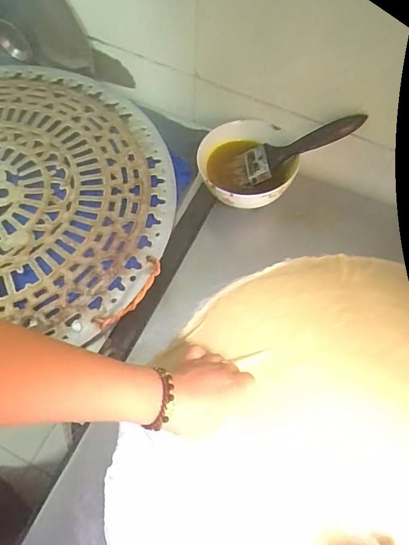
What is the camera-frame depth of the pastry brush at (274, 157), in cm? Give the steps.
Edges: (231, 181), (366, 114)
Actual size across the line of sight: about 20.5 cm
Size in pixels = sqrt((366 - 231)^2 + (181 - 114)^2) = 151 px
Focal length: about 430 px
Distance from the camera = focal length * actual size / size in pixels = 430 * 20.5 / 151 = 58.4 cm
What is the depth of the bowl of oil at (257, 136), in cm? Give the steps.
Edges: (196, 160), (300, 160)
Actual size across the line of sight: about 14.9 cm
Size in pixels = 300 - 196 = 104 px
Distance from the camera = focal length * actual size / size in pixels = 430 * 14.9 / 104 = 61.6 cm
